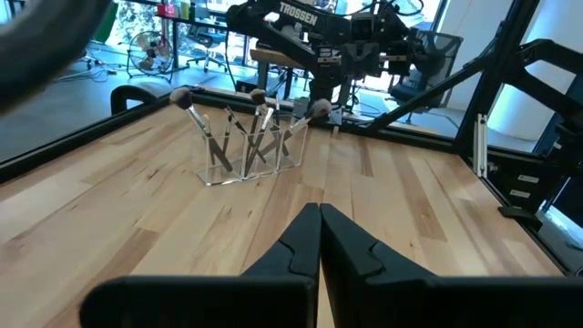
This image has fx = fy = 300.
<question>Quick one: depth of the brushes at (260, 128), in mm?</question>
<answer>498 millimetres</answer>
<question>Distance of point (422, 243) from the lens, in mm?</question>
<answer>397 millimetres</answer>
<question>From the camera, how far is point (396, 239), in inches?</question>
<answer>15.6 inches</answer>
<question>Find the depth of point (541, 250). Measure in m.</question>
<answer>0.422 metres</answer>
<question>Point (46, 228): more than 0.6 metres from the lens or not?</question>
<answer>No</answer>
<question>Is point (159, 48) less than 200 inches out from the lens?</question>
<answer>Yes</answer>
